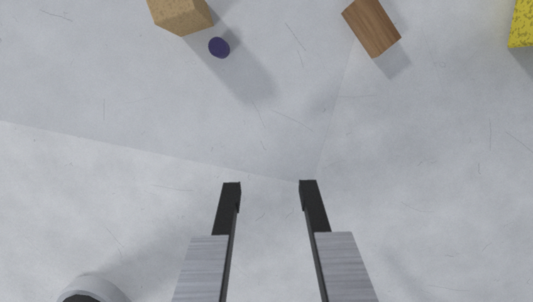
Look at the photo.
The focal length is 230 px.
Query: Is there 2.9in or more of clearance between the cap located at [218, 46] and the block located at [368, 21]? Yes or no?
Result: Yes
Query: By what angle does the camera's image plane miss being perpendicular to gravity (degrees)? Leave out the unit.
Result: 17
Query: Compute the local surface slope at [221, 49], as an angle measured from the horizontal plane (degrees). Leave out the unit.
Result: 1
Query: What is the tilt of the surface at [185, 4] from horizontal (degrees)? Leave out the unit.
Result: 0
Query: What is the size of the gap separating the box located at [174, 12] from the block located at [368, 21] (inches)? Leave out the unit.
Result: 4.8
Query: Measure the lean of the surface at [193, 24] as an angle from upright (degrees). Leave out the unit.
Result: 0
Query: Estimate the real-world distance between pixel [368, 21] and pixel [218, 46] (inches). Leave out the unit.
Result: 5.4
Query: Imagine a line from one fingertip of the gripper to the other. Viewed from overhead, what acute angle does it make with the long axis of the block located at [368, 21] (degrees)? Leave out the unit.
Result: 52
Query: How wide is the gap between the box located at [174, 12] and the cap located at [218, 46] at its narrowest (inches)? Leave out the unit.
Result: 0.5
